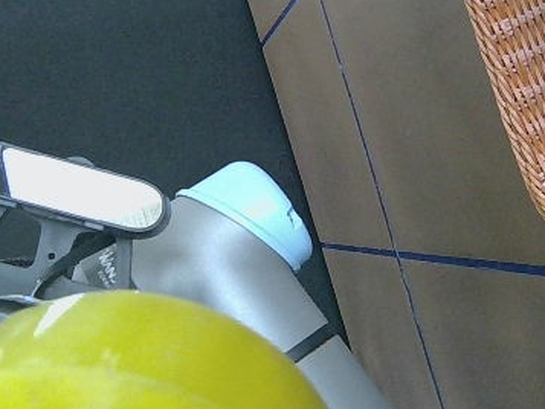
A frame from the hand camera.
Seen from the camera, pixel (196, 45) lies at a depth of 133.0 centimeters.
The distance from pixel (264, 391) to pixel (37, 112) is 125.2 centimeters.
From the viewpoint of this photo, pixel (264, 391) is 12.0 centimeters away.
Of pixel (518, 77) and pixel (245, 342), the one farther from the camera is pixel (518, 77).
In this image, pixel (89, 87) is behind pixel (86, 296) by roughly 115.8 centimeters.
The distance between the lens and pixel (37, 112) is 128.0 centimeters.
Pixel (86, 296) lies at a distance from pixel (196, 45) of about 123.9 centimeters.
